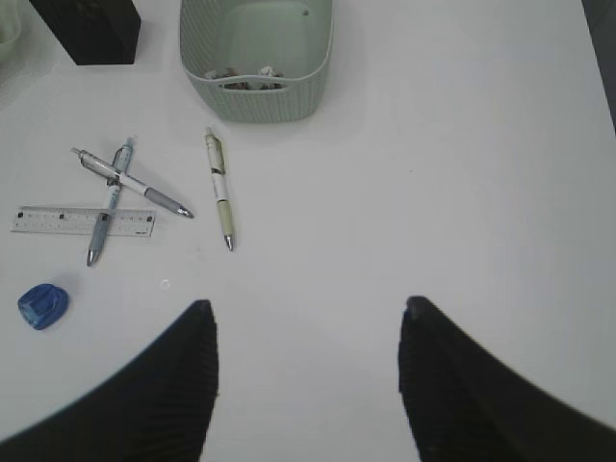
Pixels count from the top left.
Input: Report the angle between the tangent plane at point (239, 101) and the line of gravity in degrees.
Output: 8 degrees
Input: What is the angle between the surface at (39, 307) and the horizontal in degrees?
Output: 6 degrees
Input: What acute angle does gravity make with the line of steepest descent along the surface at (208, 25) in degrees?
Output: 12 degrees
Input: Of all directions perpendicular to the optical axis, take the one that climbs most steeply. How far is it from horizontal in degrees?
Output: 20 degrees
